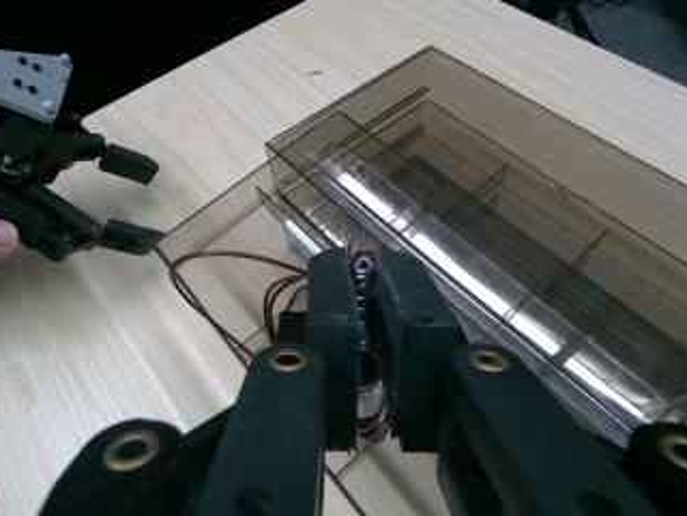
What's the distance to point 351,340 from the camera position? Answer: 78 millimeters
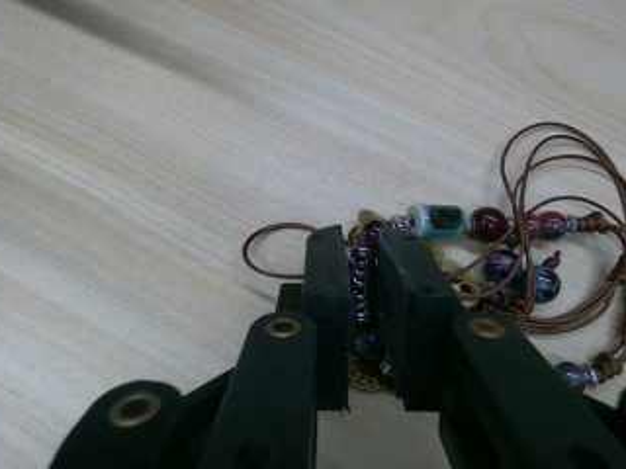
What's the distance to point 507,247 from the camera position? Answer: 113 millimeters
